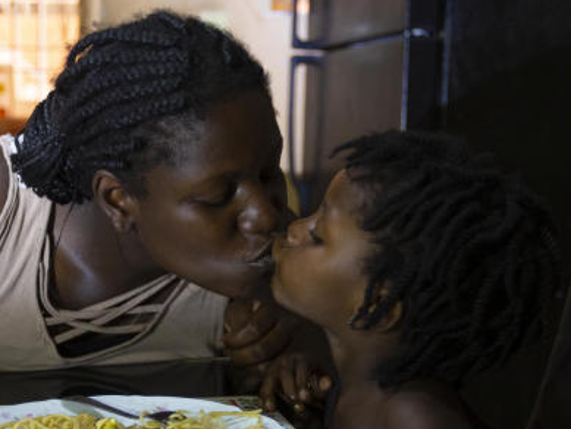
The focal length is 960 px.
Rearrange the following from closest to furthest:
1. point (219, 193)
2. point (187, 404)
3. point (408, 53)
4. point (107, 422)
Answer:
1. point (107, 422)
2. point (187, 404)
3. point (219, 193)
4. point (408, 53)

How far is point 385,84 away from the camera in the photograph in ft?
8.67

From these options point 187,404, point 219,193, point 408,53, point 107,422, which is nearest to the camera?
point 107,422

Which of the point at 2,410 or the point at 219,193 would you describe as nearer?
the point at 2,410

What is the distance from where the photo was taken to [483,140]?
8.30 ft

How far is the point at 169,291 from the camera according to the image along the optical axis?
1.56m

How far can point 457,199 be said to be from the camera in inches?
43.4

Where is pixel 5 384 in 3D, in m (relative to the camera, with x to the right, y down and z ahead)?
(-0.38, 0.23, 1.27)

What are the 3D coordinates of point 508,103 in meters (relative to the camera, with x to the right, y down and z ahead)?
(0.57, -0.28, 2.52)

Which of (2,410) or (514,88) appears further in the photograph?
(514,88)

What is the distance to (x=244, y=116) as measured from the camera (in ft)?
4.35

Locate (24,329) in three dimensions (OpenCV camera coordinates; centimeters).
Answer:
(-40, 18, 144)

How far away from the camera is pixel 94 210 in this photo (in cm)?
153

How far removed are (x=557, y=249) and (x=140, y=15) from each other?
77 centimetres

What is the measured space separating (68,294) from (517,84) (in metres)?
1.45

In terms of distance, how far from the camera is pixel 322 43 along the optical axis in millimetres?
3148

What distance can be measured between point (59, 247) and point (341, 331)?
1.83 ft

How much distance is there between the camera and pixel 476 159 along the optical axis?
1211 millimetres

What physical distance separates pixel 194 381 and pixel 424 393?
371 mm

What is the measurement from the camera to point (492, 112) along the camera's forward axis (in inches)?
99.1

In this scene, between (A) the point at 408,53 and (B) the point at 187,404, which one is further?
(A) the point at 408,53

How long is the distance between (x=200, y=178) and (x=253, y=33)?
7.62 feet

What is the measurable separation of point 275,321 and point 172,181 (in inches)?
10.0
